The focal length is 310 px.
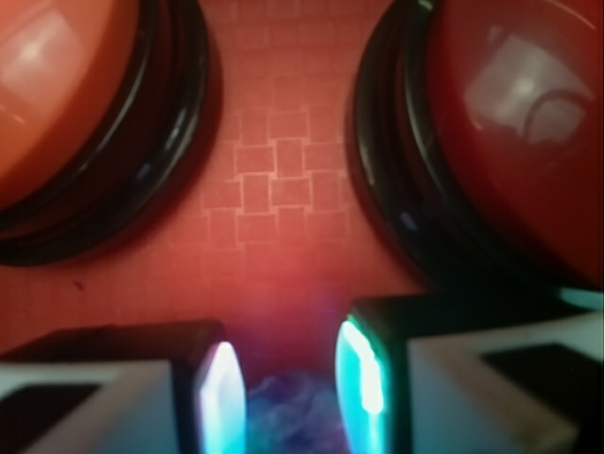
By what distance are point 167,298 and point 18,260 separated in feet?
0.140

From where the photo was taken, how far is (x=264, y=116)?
80 mm

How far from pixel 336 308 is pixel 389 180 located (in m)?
0.033

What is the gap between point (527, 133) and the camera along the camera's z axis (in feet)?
0.164

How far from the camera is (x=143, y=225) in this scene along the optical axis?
0.266 ft

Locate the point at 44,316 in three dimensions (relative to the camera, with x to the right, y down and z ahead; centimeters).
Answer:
(-6.7, 2.4, 8.2)

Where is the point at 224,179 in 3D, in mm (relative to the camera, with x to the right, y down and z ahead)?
(-16, -13, 80)

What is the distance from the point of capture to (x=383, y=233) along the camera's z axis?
3.01 inches

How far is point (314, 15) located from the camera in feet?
0.265

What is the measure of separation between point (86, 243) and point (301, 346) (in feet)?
0.194

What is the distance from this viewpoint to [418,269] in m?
0.075

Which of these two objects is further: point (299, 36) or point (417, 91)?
point (299, 36)

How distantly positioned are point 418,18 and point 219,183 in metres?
0.057

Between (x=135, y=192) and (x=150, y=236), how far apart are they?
0.043 feet

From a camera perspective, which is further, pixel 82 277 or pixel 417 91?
pixel 82 277

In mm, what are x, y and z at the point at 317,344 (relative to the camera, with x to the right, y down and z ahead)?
(7, 28, 76)

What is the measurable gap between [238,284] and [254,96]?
0.049 meters

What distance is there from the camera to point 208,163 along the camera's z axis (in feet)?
0.264

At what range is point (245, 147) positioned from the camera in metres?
0.080

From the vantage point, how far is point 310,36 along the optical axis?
0.081 metres
